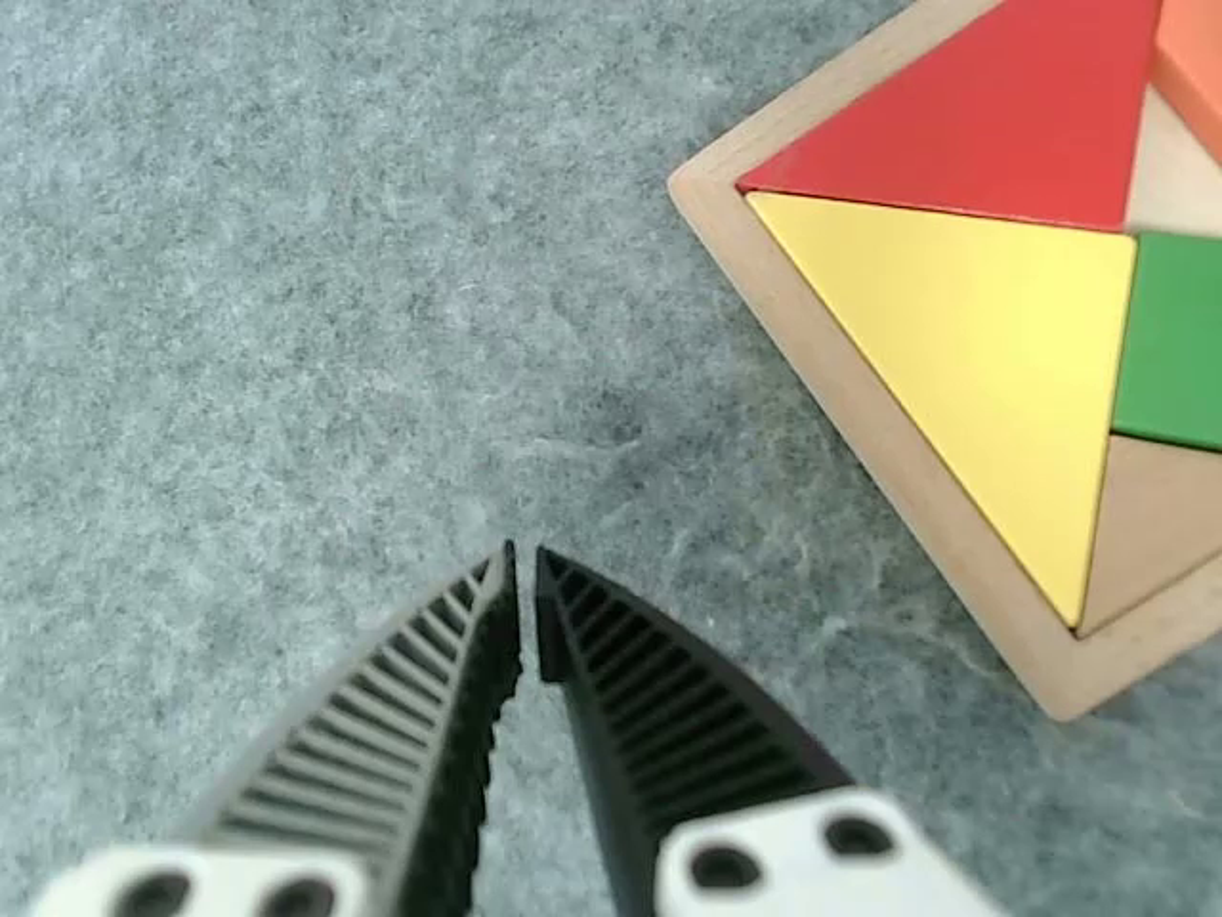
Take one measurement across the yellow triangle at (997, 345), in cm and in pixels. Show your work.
Physical size: about 4.8 cm
Opposite edges: (909, 412), (1133, 242)
Size in the image = sqrt((1133 - 909)^2 + (412 - 242)^2) = 281 px
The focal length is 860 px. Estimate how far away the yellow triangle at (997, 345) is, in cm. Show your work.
Depth = focal length * physical size / size in the image = 860 * 4.8 / 281 = 14.7 cm
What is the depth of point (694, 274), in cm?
17.7
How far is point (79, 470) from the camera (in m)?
0.20
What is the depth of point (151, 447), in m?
0.20
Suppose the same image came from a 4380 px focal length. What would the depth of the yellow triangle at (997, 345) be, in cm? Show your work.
Depth = focal length * physical size / size in the image = 4380 * 4.8 / 281 = 74.8 cm
